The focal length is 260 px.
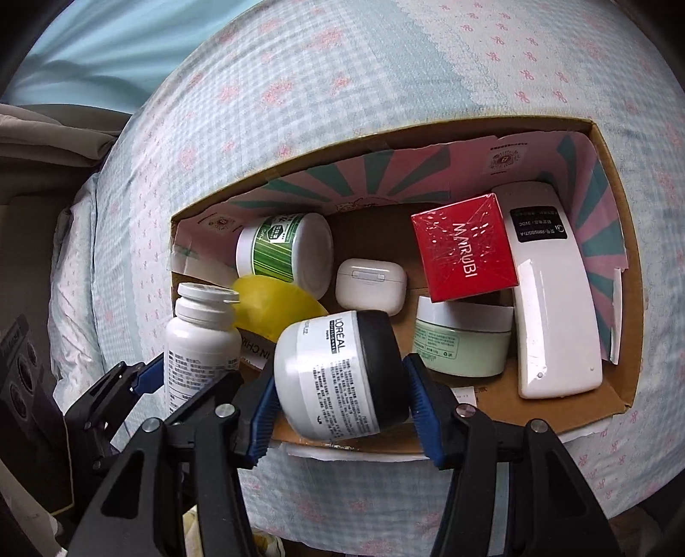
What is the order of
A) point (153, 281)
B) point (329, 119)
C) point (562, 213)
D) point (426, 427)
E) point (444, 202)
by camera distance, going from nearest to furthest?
point (426, 427) → point (562, 213) → point (444, 202) → point (329, 119) → point (153, 281)

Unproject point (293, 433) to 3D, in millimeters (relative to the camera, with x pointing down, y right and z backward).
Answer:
(91, -32, -151)

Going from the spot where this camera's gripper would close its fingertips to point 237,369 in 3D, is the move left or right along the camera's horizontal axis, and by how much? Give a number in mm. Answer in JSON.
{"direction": "left", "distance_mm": 62}

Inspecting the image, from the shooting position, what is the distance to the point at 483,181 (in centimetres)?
15.3

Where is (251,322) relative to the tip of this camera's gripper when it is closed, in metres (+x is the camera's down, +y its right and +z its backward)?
(-0.017, -0.061, -0.033)

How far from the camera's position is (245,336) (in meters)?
0.168

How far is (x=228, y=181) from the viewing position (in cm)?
28.1

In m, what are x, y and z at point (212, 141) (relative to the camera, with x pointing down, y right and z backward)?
(-0.215, -0.185, -0.293)

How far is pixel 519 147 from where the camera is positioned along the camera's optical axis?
0.110 meters

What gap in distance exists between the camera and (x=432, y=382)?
92mm

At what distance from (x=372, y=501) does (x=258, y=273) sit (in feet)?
0.887

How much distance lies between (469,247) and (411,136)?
6.6 centimetres

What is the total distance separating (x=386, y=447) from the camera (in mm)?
125

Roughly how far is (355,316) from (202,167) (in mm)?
339

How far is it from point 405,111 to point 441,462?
0.260 meters

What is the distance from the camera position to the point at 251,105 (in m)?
0.266

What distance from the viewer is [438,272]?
10.9 centimetres

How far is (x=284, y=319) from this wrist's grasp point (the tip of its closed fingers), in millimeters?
58

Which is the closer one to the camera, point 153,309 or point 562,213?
point 562,213

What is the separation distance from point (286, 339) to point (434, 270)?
69 millimetres

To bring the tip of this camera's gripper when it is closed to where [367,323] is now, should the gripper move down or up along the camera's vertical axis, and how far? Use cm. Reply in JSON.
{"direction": "up", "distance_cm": 2.5}

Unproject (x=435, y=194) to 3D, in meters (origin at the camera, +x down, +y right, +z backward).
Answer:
(-0.073, 0.069, -0.176)

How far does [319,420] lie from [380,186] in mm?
150

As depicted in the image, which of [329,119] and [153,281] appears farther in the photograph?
[153,281]

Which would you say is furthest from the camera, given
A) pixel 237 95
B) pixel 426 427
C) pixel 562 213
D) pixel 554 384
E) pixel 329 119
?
pixel 237 95

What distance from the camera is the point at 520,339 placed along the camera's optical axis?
12.6cm
